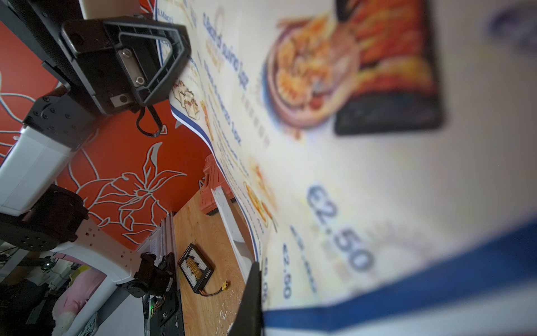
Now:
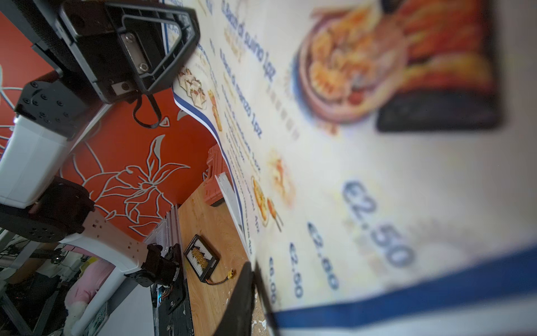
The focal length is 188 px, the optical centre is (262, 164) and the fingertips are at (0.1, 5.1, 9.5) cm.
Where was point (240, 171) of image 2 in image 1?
[232, 178]
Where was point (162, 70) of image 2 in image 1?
[157, 83]
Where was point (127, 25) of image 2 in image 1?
[123, 41]
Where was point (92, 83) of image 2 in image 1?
[92, 96]
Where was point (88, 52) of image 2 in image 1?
[87, 67]
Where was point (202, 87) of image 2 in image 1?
[195, 98]
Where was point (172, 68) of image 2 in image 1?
[166, 81]
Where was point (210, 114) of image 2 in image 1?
[203, 124]
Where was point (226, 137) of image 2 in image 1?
[217, 146]
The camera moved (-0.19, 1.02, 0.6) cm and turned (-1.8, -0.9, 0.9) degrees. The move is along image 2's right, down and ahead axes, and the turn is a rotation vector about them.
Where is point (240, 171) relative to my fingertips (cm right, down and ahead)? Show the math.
Match in image 1: (232, 178)
Lens distortion: small
Without the rotation = (232, 178) rotated by (1.8, 0.9, -0.9) degrees = (235, 172)
Disparity in x = 235 − 240 = -5 px, too small to triangulate
Estimated depth ≈ 12.6 cm
Right of the camera = (x − centre x) × depth ÷ focal length = (240 − 262) × 12.6 ÷ 188 = -1.5 cm
Down from the camera = (y − centre y) × depth ÷ focal length = (171 − 164) × 12.6 ÷ 188 = 0.5 cm
Offset = (right, down, depth) − fingertips = (-1.5, 0.5, 12.6) − (0.1, 5.1, 9.5) = (-1.6, -4.6, 3.1) cm
If I closed now, would that point be between the fingertips? no
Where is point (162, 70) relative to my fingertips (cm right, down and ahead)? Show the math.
Match in image 1: (157, 83)
Lens distortion: small
Without the rotation = (157, 83) rotated by (1.8, 0.9, -0.9) degrees = (158, 78)
Disparity in y = 78 − 70 = 8 px, too small to triangulate
Estimated depth ≈ 16.8 cm
Right of the camera ≈ -8.9 cm
Down from the camera ≈ -7.8 cm
Offset = (right, down, depth) − fingertips = (-8.9, -7.8, 16.8) − (0.1, 5.1, 9.5) = (-9.0, -12.9, 7.3) cm
If I closed now, would that point be between the fingertips? no
